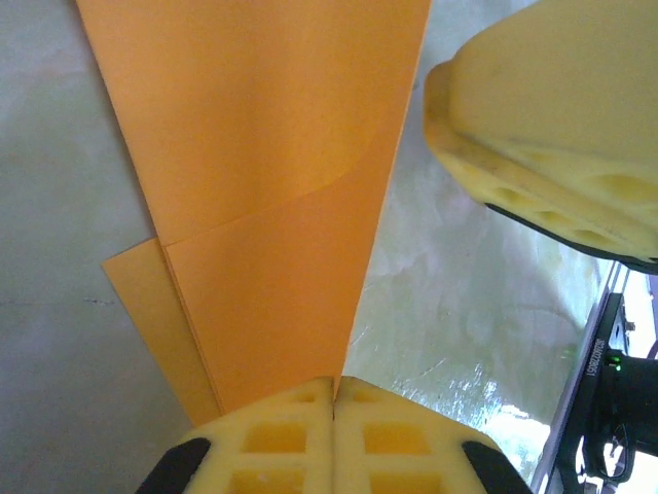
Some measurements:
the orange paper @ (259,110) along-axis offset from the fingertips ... 3.4 cm
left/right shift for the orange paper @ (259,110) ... left by 1.9 cm
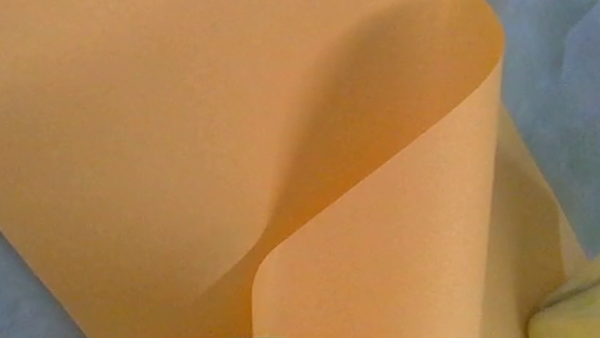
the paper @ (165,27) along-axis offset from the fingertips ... 2.6 cm
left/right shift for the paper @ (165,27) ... left by 1.5 cm
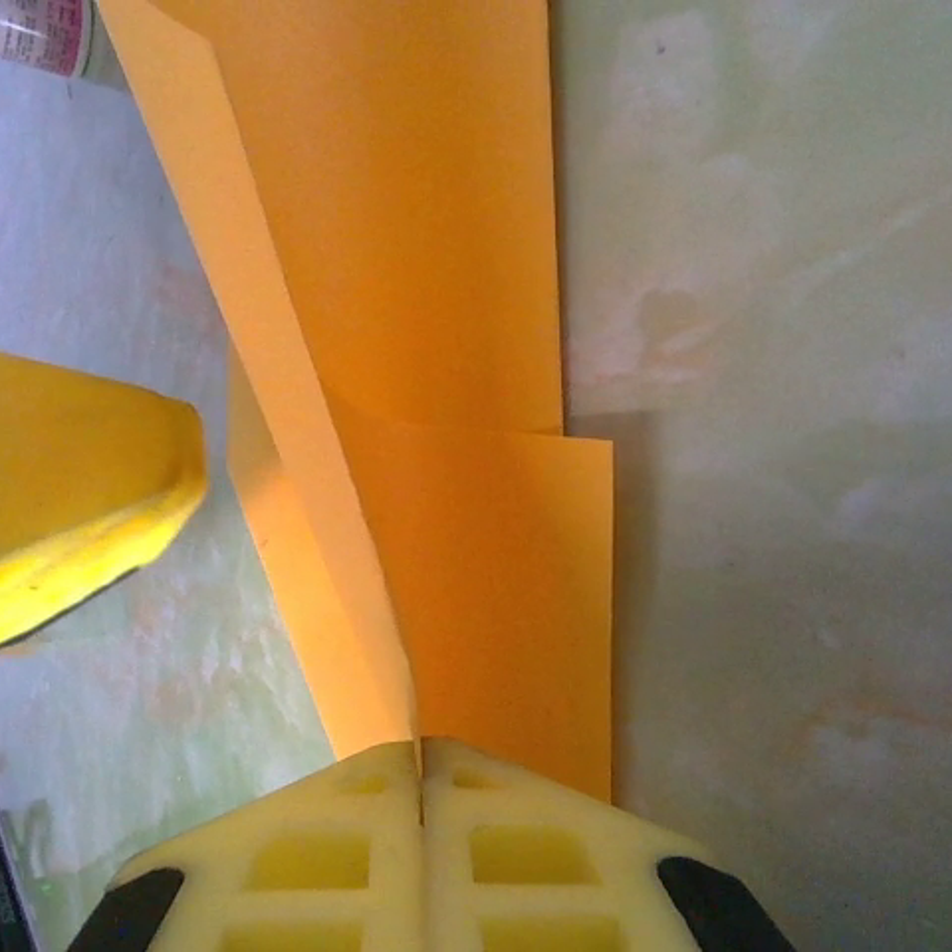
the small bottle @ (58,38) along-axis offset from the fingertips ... 23.5 cm
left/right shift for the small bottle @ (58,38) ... left by 12.3 cm
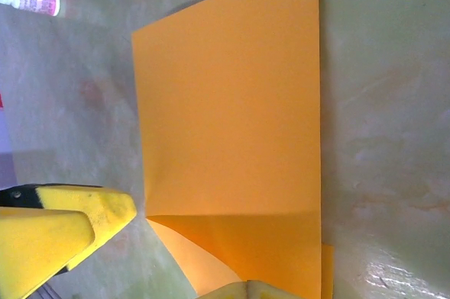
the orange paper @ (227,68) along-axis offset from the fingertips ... 7.7 cm
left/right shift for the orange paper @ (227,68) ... left by 0.9 cm
